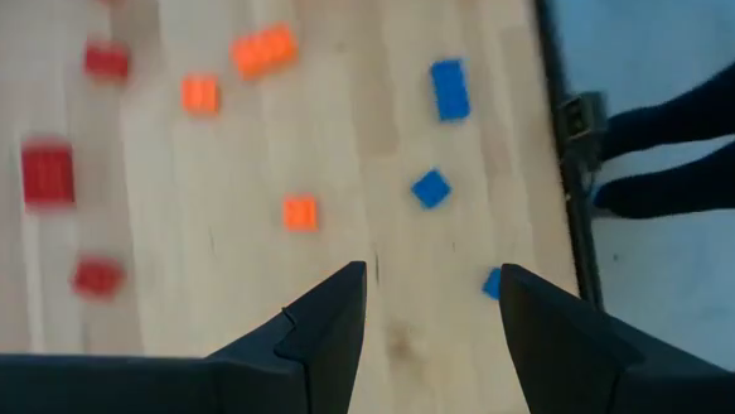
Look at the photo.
Give the depth of the red block located at (49,186) relative to the camera. No need to be exact.
Looking through the camera, the red block located at (49,186) is about 380 mm away.
Give the depth of the orange block located at (261,51) relative to the camera. No need to be exact.
Looking through the camera, the orange block located at (261,51) is about 425 mm away.
Give the depth of the small square blue block located at (433,188) relative to the camera. No need to be exact.
Looking through the camera, the small square blue block located at (433,188) is about 443 mm away.
